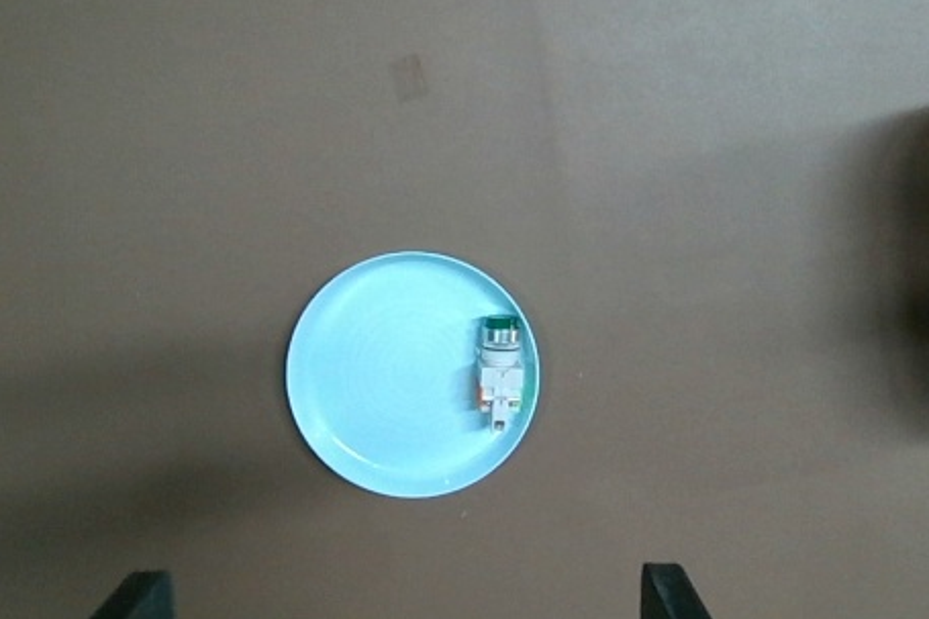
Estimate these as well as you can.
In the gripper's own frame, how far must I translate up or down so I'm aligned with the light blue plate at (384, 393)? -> down by 2.1 in
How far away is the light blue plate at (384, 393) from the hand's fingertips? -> about 16.9 in
